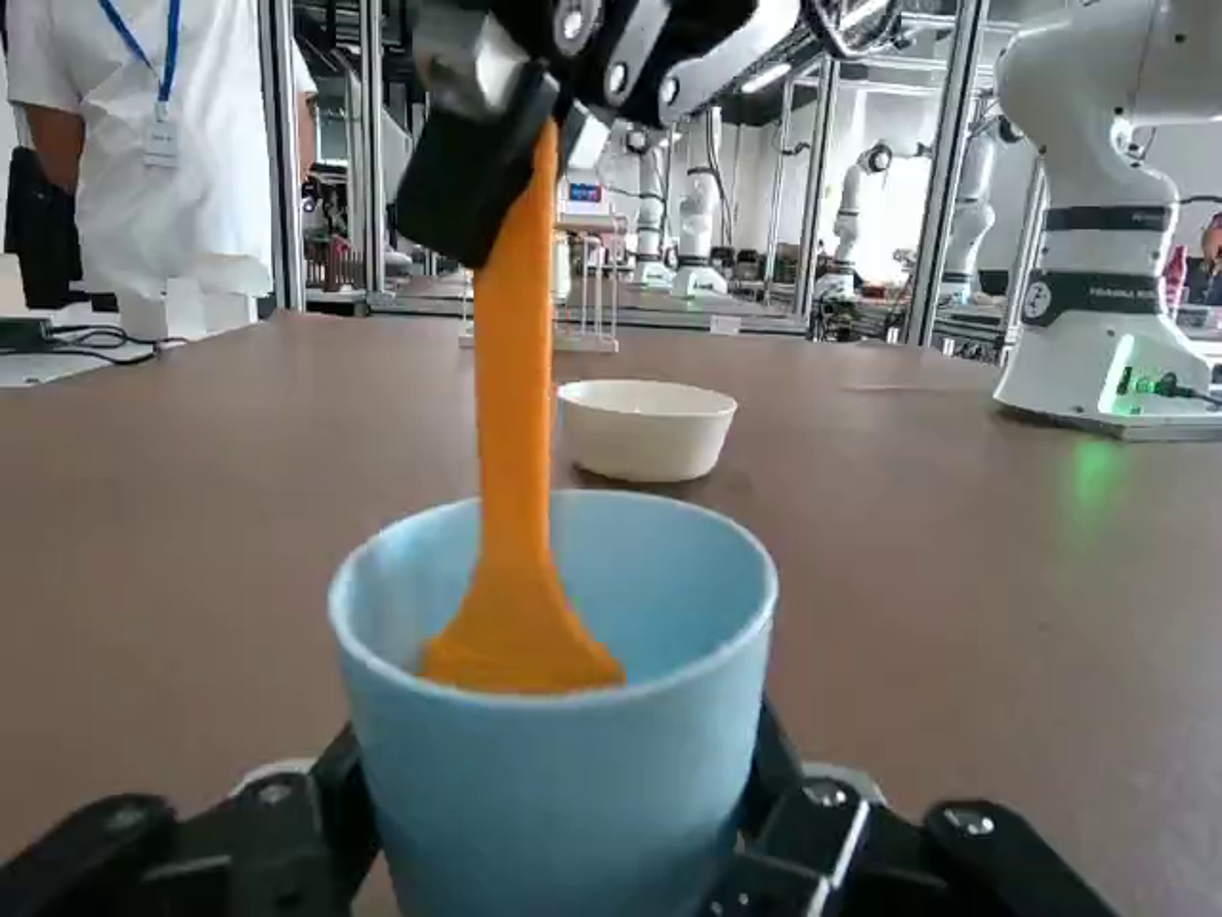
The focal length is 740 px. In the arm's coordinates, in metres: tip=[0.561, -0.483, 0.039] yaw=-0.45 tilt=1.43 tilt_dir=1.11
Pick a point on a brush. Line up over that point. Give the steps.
Brush: pixel (510, 461)
Going straight down, the gripper lands at: (575, 709)
Error right in the image ≈ -0.011 m
Error up in the image ≈ -0.019 m, ignoring height (the point only appears above the landing spot because of the viewpoint)
Image right, in the arm's axes = (cos(yaw), sin(yaw)) = (cos(-0.45), sin(-0.45)) = (0.900, -0.435)
Image up, in the arm's axes = (-sin(yaw), cos(yaw)) = (0.435, 0.900)
Move = error right · image right + error up · image up = -0.011 · (0.900, -0.435) + (-0.019) · (0.435, 0.900) = (-0.018, -0.012) m
Goal = tip + move = (0.561, -0.483) + (-0.018, -0.012) = (0.543, -0.495) m
Length of the move = √((-0.018)² + (-0.012)²) = 0.022 m
Lined up already (within 0.02 m)? 0.022 ≥ 0.02, so no
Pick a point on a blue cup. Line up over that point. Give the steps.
Blue cup: pixel (552, 707)
Going straight down, the gripper lands at: (575, 709)
Error right in the image ≈ 0.000 m
Error up in the image ≈ -0.059 m
Image right, in the arm's axes = (cos(yaw), sin(yaw)) = (cos(-0.45), sin(-0.45)) = (0.900, -0.435)
Image up, in the arm's axes = (-sin(yaw), cos(yaw)) = (0.435, 0.900)
Move = error right · image right + error up · image up = 0.000 · (0.900, -0.435) + (-0.059) · (0.435, 0.900) = (-0.026, -0.053) m
Goal = tip + move = (0.561, -0.483) + (-0.026, -0.053) = (0.535, -0.536) m
Length of the move = √((-0.026)² + (-0.053)²) = 0.059 m
Lined up already (within 0.02 m)? 0.059 ≥ 0.02, so no
